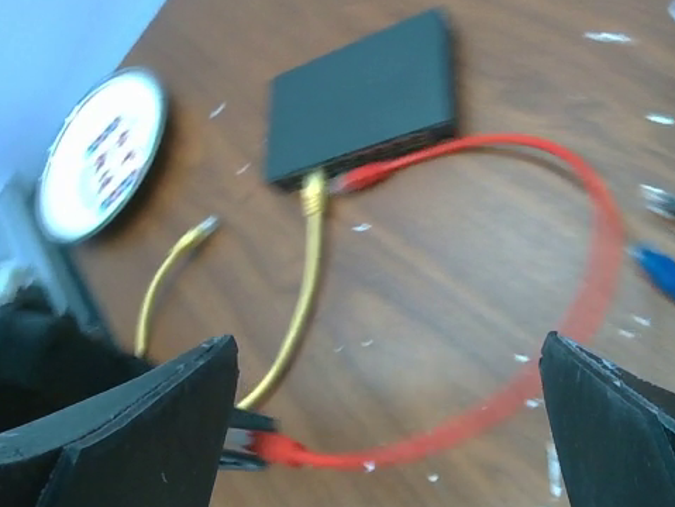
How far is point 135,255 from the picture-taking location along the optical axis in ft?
1.807

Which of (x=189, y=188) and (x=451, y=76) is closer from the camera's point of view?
(x=451, y=76)

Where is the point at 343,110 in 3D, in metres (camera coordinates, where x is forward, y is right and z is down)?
(0.421, 0.005, -0.107)

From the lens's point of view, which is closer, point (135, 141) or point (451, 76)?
point (451, 76)

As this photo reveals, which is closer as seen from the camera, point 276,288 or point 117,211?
point 276,288

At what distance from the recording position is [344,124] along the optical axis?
0.415 meters

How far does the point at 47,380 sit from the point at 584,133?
1.009ft

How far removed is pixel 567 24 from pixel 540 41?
2.0 cm

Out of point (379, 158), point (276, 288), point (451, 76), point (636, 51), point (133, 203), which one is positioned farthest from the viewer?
point (133, 203)

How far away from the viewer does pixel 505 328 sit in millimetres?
318

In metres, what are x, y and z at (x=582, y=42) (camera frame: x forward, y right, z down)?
(0.352, 0.160, -0.138)

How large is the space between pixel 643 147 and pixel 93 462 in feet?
1.060

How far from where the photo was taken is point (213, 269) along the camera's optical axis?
0.481 metres

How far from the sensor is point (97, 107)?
0.671 m

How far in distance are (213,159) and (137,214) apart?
10.5 cm

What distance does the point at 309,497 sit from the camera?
355 millimetres

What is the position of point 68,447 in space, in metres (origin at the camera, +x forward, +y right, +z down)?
(0.078, -0.037, 0.027)

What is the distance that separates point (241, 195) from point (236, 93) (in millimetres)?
117

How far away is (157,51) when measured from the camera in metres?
0.660

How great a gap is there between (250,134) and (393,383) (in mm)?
276

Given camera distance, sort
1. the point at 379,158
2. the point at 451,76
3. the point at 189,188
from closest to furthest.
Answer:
the point at 451,76 < the point at 379,158 < the point at 189,188

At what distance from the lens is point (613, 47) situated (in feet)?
1.113

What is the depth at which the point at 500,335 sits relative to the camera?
318 millimetres
